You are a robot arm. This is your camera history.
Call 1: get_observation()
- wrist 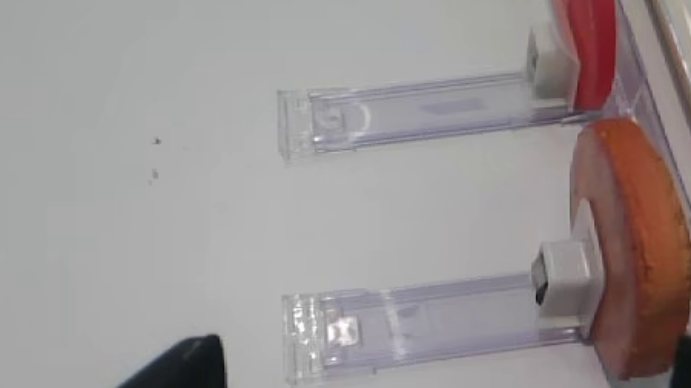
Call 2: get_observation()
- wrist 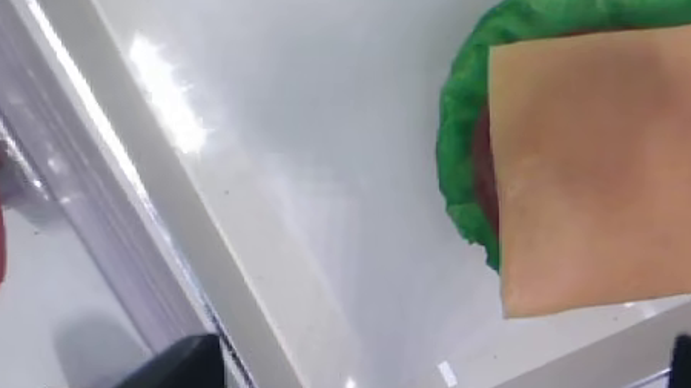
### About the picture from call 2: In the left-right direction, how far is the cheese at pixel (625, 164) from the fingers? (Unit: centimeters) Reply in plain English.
Roughly 5.7 centimeters to the right for the cheese at pixel (625, 164).

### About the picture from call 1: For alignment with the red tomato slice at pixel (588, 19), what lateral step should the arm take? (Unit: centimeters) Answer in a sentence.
I'd say 6.5 centimeters to the right.

